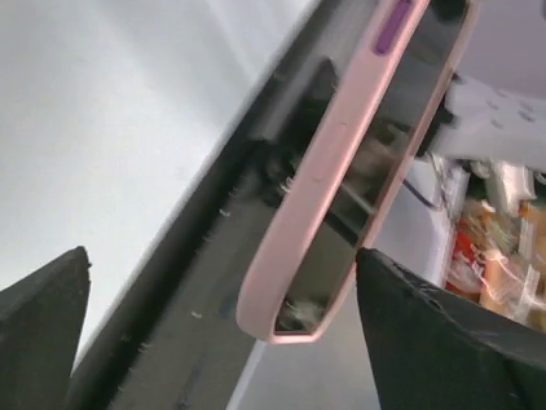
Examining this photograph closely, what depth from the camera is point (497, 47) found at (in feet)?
2.408

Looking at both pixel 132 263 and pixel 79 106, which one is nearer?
pixel 79 106

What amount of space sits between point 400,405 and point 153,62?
32.1 centimetres

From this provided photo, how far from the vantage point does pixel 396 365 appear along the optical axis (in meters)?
0.117

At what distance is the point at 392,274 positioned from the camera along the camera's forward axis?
0.120 meters

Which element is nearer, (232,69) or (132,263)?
(132,263)

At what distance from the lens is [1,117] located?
27.1 cm

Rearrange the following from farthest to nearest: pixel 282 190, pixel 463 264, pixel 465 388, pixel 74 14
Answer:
pixel 463 264 → pixel 282 190 → pixel 74 14 → pixel 465 388

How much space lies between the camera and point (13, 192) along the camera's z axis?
277 mm

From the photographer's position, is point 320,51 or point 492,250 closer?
point 320,51

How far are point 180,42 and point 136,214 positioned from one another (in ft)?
0.478

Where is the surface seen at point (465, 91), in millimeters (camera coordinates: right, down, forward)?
(170, -102, 464)

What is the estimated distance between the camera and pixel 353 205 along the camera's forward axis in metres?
0.175

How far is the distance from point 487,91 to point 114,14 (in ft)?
1.066

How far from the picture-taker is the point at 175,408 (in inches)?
14.99

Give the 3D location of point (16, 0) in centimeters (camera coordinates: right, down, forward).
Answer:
(-14.9, -11.9, 27.9)

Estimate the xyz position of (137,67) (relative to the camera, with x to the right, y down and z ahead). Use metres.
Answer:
(-0.098, -0.100, 0.359)

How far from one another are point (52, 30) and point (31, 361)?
0.258 m

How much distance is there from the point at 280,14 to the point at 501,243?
3.823 meters

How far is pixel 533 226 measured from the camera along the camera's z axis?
13.628 ft

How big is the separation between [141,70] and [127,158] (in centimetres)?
6.7

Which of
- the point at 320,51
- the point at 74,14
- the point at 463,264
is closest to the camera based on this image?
the point at 74,14

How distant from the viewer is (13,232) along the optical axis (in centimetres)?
27.6
